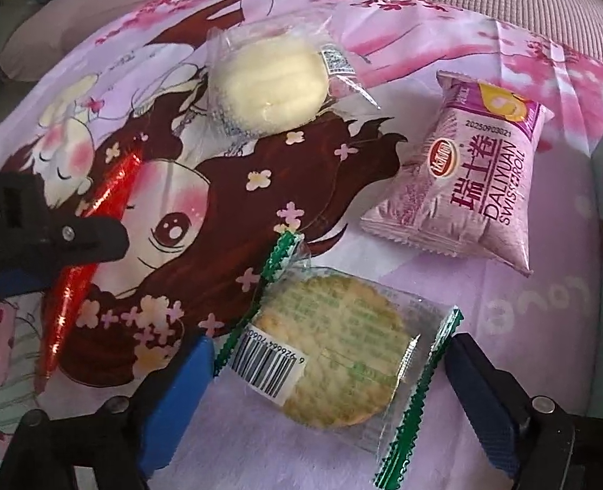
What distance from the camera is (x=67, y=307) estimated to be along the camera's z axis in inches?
4.21

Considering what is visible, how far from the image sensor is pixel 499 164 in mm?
105

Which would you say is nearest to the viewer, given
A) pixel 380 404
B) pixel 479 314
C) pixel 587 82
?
pixel 380 404

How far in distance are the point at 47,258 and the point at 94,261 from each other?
2.3 cm

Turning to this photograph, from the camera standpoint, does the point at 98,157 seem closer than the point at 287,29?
No

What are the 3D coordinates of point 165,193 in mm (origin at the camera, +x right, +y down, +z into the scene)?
(-71, -26, 162)

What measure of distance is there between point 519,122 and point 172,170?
17.1 centimetres

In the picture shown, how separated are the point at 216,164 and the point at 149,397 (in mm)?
121

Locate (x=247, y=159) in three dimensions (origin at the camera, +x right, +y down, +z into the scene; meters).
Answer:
(-0.027, -0.043, 0.163)

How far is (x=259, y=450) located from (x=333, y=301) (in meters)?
0.061

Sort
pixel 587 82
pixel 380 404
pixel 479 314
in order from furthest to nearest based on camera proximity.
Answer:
1. pixel 587 82
2. pixel 479 314
3. pixel 380 404

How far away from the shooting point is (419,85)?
17.4cm

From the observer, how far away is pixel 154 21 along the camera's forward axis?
273 mm

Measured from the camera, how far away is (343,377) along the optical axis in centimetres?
9.5

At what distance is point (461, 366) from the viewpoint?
91 mm

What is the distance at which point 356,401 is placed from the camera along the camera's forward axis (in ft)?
0.301

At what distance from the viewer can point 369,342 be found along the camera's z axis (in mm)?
99

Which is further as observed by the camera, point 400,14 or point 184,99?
point 400,14

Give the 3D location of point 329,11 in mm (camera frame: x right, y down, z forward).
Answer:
(20, -198, 232)

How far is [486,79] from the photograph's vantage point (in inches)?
6.80

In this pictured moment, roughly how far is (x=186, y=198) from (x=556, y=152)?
0.658 feet

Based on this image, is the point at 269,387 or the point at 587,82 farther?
the point at 587,82

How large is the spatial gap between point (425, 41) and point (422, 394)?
227mm
